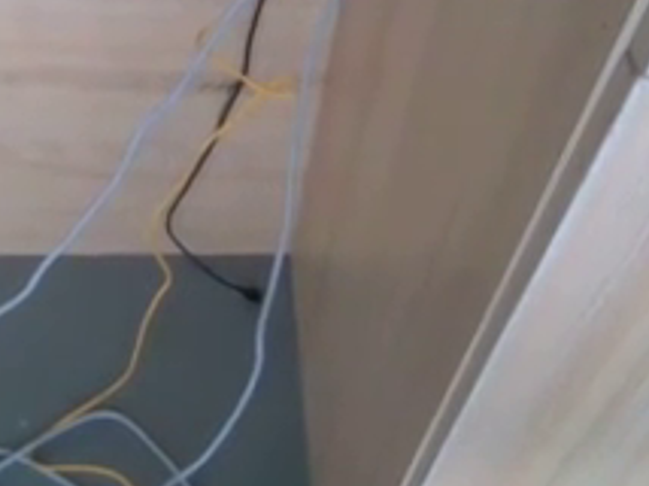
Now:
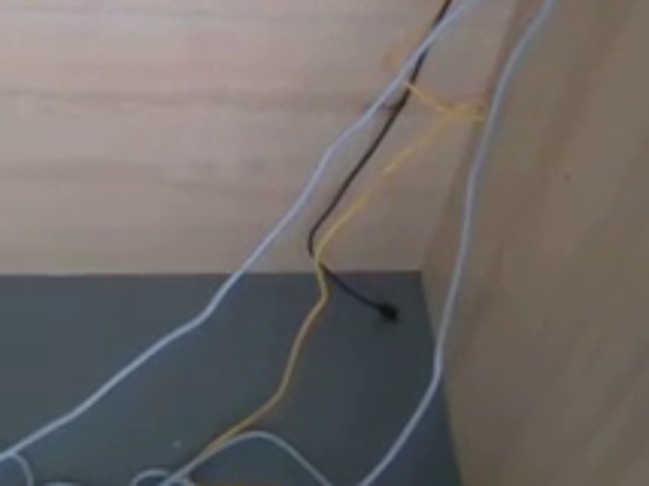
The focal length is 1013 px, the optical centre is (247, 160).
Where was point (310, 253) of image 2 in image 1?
[170, 235]
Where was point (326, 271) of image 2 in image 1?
[184, 254]
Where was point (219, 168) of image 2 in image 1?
[67, 147]
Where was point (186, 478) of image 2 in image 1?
[28, 457]
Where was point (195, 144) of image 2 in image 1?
[39, 122]
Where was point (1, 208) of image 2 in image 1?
out of view
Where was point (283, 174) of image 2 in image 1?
[132, 154]
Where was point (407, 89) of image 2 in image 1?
[242, 68]
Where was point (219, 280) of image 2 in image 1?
[84, 261]
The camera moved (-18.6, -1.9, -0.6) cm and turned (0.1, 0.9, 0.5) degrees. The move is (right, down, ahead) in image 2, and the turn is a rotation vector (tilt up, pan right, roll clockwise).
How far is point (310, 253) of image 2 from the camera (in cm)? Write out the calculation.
In image 1: (170, 235)
Lens distortion: small
Without the rotation = (170, 235) rotated by (-0.1, -0.9, -0.5) degrees = (155, 238)
Parallax in x = 155 - 310 = -155 px
Pixels from centre = 155 - 247 = -92 px
Depth = (focal length × move right - pixels from centre × move ahead) / parallax = (1013 × (-18.6) - (-92) × (-0.6)) / (-155) = (-18841.8 - 55.2) / (-155) = -18897 / (-155) = 121.9 cm
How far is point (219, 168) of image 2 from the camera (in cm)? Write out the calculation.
In image 1: (67, 147)
Lens distortion: small
Without the rotation = (67, 147) rotated by (-0.1, -0.9, -0.5) degrees = (50, 150)
Parallax in x = 50 - 219 = -169 px
Pixels from centre = 50 - 247 = -197 px
Depth = (focal length × move right - pixels from centre × move ahead) / parallax = (1013 × (-18.6) - (-197) × (-0.6)) / (-169) = (-18841.8 - 118.2) / (-169) = -18960 / (-169) = 112.2 cm
